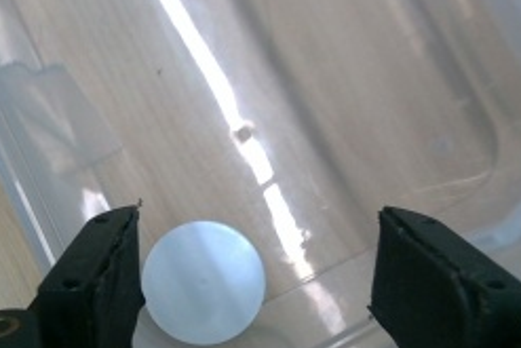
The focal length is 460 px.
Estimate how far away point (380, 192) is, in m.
0.209
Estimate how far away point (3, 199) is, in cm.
20.4
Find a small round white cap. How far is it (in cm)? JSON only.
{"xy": [203, 279], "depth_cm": 14.9}
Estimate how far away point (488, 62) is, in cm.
21.7
